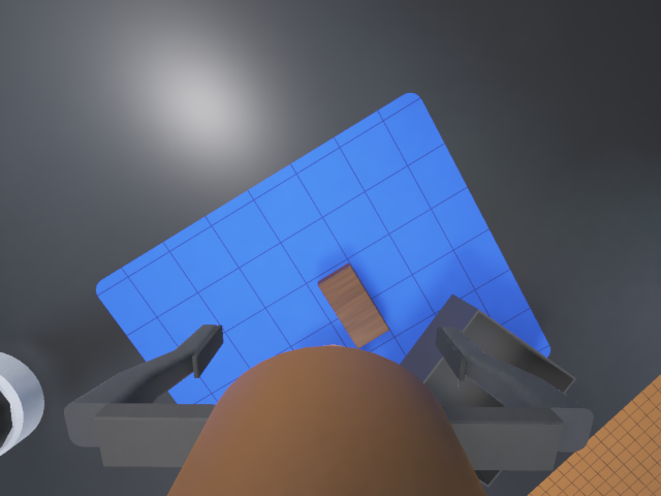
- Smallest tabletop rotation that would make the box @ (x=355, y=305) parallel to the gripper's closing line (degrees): 58 deg
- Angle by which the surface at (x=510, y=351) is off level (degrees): 0 deg
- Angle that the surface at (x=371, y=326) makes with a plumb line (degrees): 90 deg
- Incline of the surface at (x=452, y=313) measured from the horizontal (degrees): 90 deg
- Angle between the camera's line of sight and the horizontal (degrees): 83 deg
